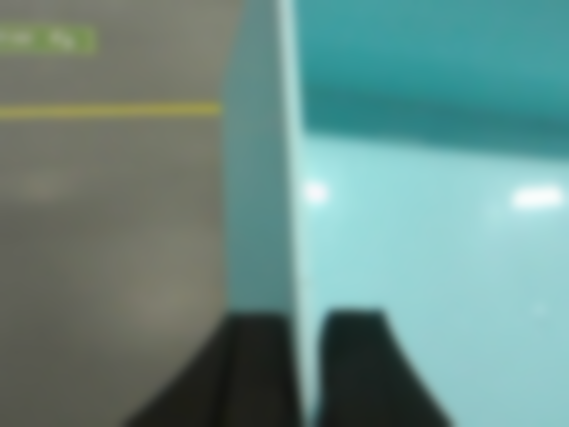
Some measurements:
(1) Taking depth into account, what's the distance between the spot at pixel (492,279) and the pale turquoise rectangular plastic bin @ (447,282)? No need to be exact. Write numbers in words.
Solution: twenty-three millimetres
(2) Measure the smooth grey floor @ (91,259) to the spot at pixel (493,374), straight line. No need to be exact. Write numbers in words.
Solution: one thousand four hundred twenty-nine millimetres
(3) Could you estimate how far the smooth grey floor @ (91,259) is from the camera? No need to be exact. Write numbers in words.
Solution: one thousand five hundred nineteen millimetres
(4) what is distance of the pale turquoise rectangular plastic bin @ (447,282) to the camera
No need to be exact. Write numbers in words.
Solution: two hundred forty millimetres
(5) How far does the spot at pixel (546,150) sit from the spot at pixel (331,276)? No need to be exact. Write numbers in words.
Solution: one hundred forty-six millimetres
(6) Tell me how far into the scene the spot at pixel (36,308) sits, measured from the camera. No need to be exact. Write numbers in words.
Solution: one thousand four hundred thirty-six millimetres
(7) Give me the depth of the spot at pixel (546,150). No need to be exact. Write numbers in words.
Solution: two hundred eighty millimetres
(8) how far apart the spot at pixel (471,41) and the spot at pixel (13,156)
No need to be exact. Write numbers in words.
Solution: one thousand six hundred sixty-seven millimetres
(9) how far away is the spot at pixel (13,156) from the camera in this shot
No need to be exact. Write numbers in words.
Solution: one thousand six hundred twenty-eight millimetres
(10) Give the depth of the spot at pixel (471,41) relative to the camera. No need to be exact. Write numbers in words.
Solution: two hundred twenty-three millimetres
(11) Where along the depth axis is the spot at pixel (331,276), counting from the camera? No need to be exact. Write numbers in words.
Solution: two hundred twenty millimetres
